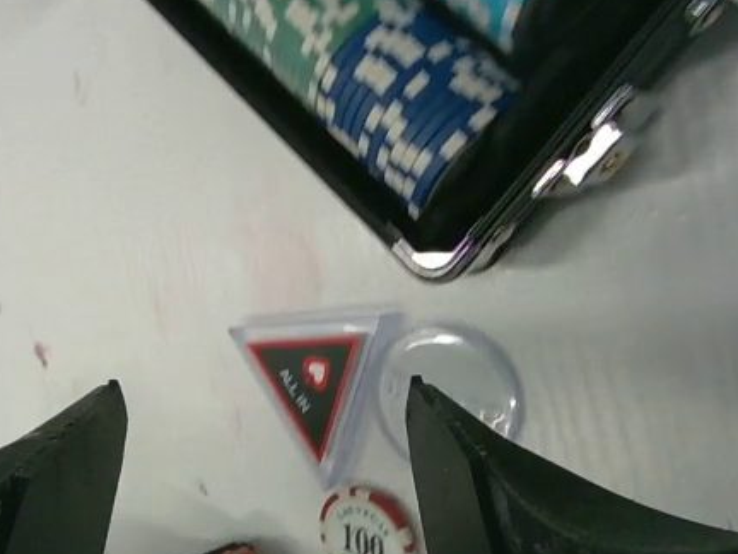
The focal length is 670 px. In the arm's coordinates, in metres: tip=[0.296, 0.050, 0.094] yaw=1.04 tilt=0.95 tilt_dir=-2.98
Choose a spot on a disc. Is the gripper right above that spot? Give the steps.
Disc: at (453, 359)
Spot straight below the gripper: (446, 332)
Error right in the picture ≈ 0.003 m
Error up in the picture ≈ -0.009 m
Picture right, in the arm's axes = (cos(yaw), sin(yaw)) = (cos(1.04), sin(1.04)) = (0.506, 0.862)
Picture up, in the arm's axes = (-sin(yaw), cos(yaw)) = (-0.862, 0.506)
Move = error right × picture right + error up × picture up = 0.003 × (0.506, 0.862) + (-0.009) × (-0.862, 0.506) = (0.009, -0.002) m
New position = tip + move = (0.296, 0.050) + (0.009, -0.002) = (0.305, 0.048) m
Length of the move = √(0.009² + (-0.002)²) = 0.009 m
Lined up (within 0.02 m)? 0.009 < 0.02, so yes
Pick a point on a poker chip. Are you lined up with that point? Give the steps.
Poker chip: at (366, 527)
Spot straight below the gripper: (446, 332)
Error right in the picture ≈ -0.029 m
Error up in the picture ≈ -0.076 m
Picture right, in the arm's axes = (cos(yaw), sin(yaw)) = (cos(1.04), sin(1.04)) = (0.506, 0.862)
Picture up, in the arm's axes = (-sin(yaw), cos(yaw)) = (-0.862, 0.506)
Move = error right × picture right + error up × picture up = -0.029 × (0.506, 0.862) + (-0.076) × (-0.862, 0.506) = (0.051, -0.063) m
New position = tip + move = (0.296, 0.050) + (0.051, -0.063) = (0.347, -0.013) m
Length of the move = √(0.051² + (-0.063)²) = 0.081 m
Lined up (within 0.02 m)? 0.081 ≥ 0.02, so no
